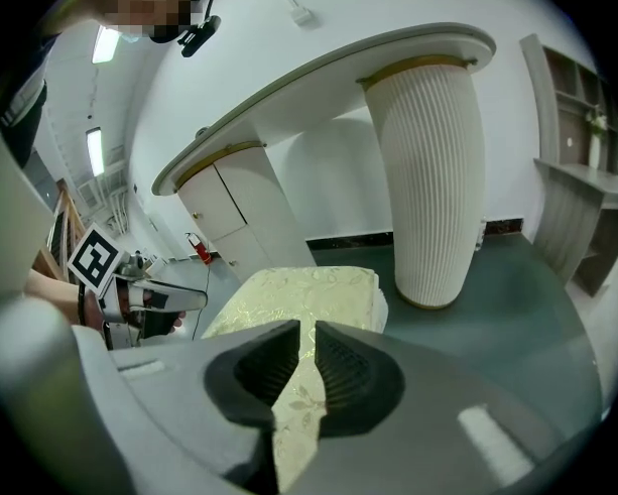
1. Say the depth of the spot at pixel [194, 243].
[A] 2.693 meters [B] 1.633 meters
B
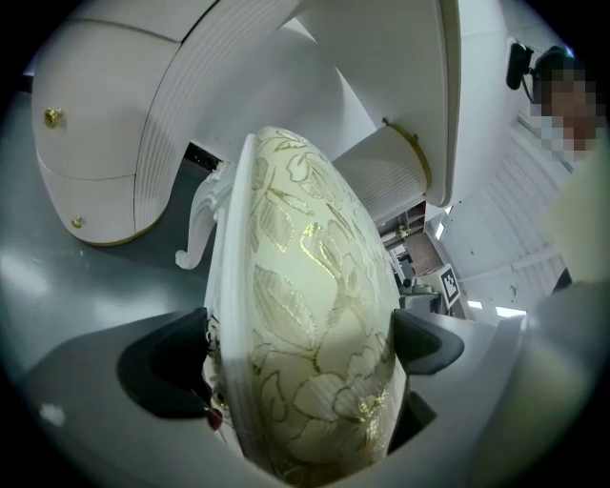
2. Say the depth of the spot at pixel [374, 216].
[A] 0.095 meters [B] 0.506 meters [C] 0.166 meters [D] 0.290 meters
B
